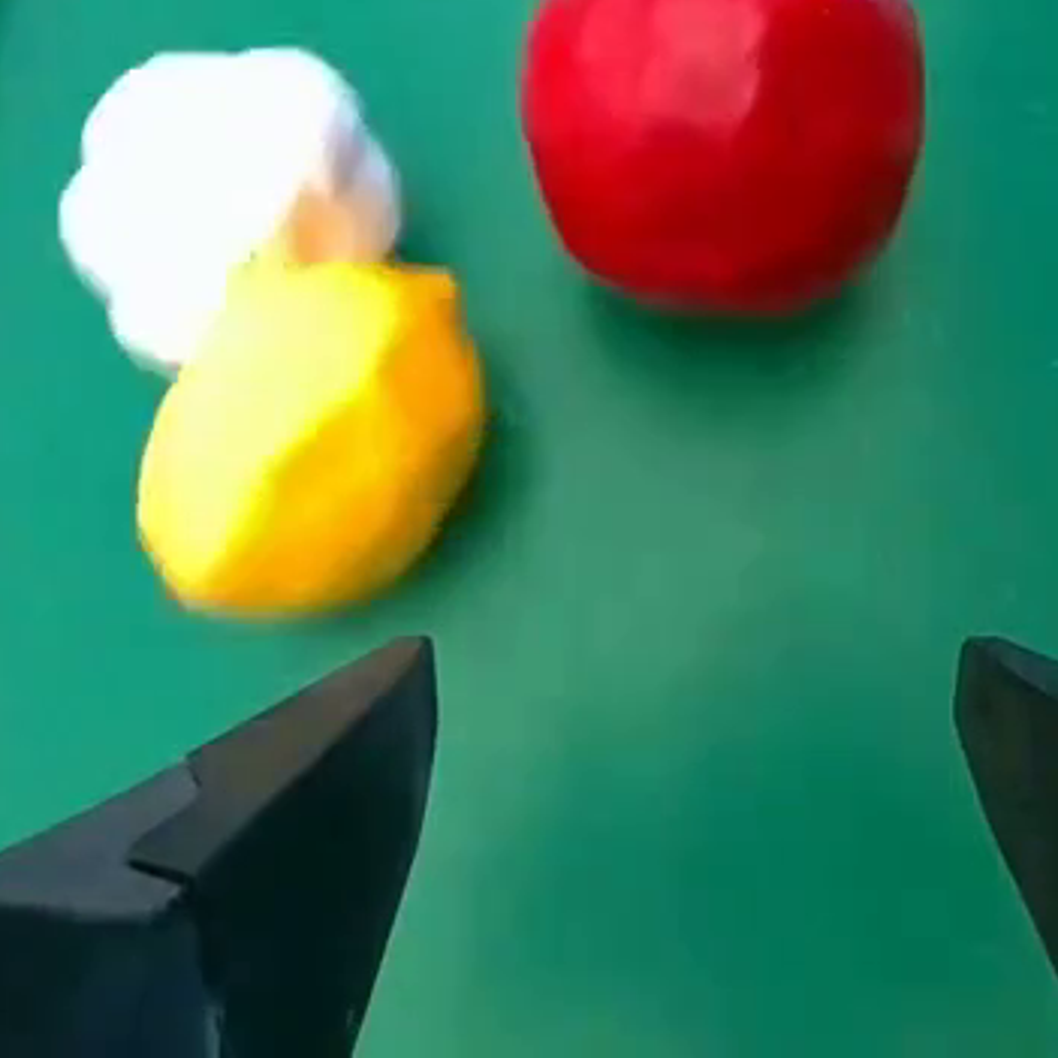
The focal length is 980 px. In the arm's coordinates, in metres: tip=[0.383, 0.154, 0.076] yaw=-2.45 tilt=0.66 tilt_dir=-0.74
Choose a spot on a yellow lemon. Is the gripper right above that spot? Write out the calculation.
Yellow lemon: pixel (314, 441)
Spot straight below the gripper: (721, 752)
Error right in the image: about -0.062 m
Error up in the image: about 0.045 m
Image right, in the arm's axes = (cos(yaw), sin(yaw)) = (cos(-2.45), sin(-2.45)) = (-0.770, -0.638)
Image up, in the arm's axes = (-sin(yaw), cos(yaw)) = (0.638, -0.770)
Move = error right * image right + error up * image up = -0.062 * (-0.770, -0.638) + 0.045 * (0.638, -0.770) = (0.076, 0.005) m
New position = tip + move = (0.383, 0.154) + (0.076, 0.005) = (0.459, 0.159) m
Distance to move = sqrt(0.076^2 + 0.005^2) = 0.076 m
Lined up (within 0.02 m)? 0.076 >= 0.02, so no
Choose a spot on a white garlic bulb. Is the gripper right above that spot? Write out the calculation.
White garlic bulb: pixel (221, 170)
Spot straight below the gripper: (721, 752)
Error right in the image: about -0.083 m
Error up in the image: about 0.096 m
Image right, in the arm's axes = (cos(yaw), sin(yaw)) = (cos(-2.45), sin(-2.45)) = (-0.770, -0.638)
Image up, in the arm's axes = (-sin(yaw), cos(yaw)) = (0.638, -0.770)
Move = error right * image right + error up * image up = -0.083 * (-0.770, -0.638) + 0.096 * (0.638, -0.770) = (0.125, -0.021) m
New position = tip + move = (0.383, 0.154) + (0.125, -0.021) = (0.508, 0.133) m
Distance to move = sqrt(0.125^2 + (-0.021)^2) = 0.127 m
Lined up (within 0.02 m)? 0.127 >= 0.02, so no
